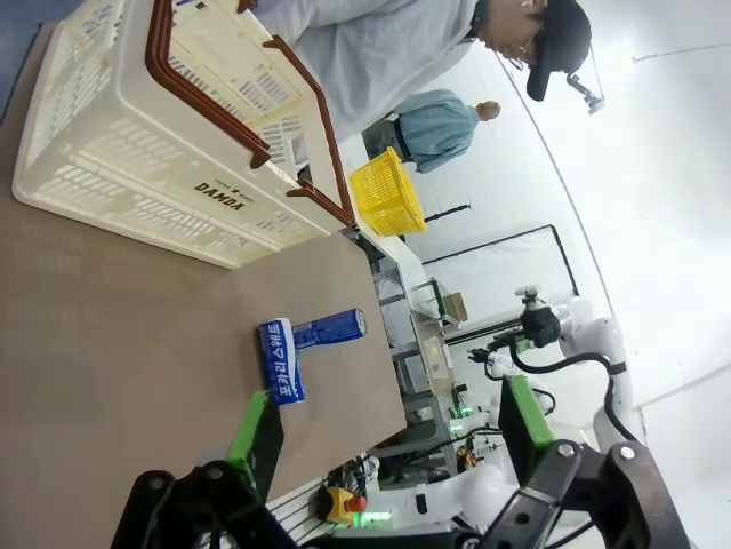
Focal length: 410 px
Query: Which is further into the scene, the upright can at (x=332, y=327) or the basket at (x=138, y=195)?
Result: upright can
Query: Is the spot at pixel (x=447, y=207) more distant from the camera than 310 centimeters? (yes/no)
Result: yes
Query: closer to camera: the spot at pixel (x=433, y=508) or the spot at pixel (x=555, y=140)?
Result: spot at pixel (x=433, y=508)
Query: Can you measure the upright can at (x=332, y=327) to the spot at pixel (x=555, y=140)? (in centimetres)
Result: 430.8
